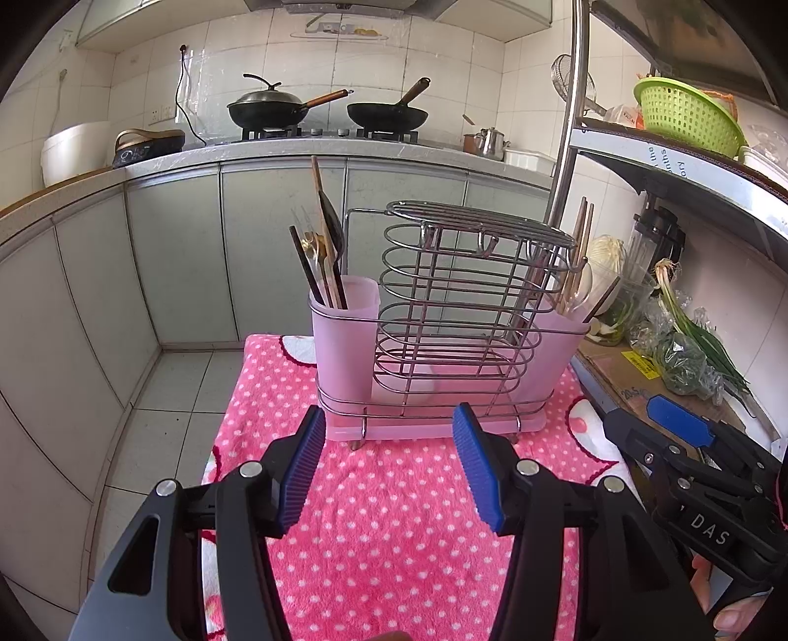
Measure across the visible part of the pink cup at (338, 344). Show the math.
True size ≈ 5.3 cm
Edges: (314, 345), (375, 343)
Size in the image = √((375 - 314)² + (345 - 343)²) = 61 px
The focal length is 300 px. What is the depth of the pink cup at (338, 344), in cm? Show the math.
Distance = focal length × true size / size in the image = 300 × 5.3 / 61 = 26.1 cm
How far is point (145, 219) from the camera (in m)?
0.715
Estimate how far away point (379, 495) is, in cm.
26.9
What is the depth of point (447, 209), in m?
0.222
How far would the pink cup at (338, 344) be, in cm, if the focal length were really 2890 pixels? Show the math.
Distance = focal length × true size / size in the image = 2890 × 5.3 / 61 = 251.1 cm
